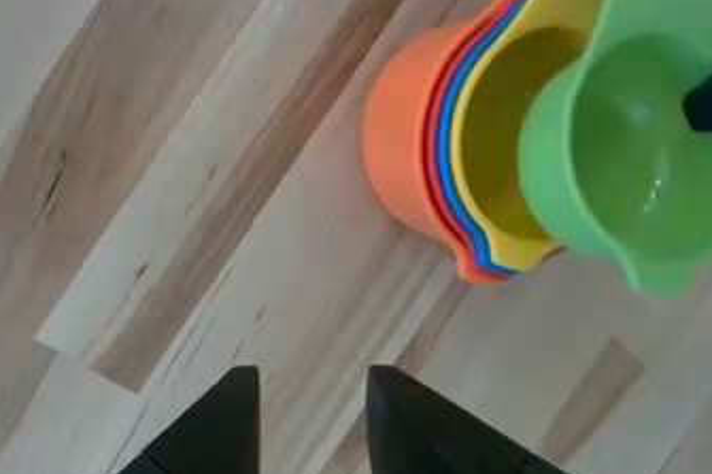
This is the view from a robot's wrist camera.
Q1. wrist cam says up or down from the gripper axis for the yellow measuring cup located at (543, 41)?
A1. Up.

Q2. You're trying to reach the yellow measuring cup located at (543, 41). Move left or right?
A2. Right.

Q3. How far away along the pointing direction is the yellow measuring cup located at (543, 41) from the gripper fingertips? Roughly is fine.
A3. 126 mm.

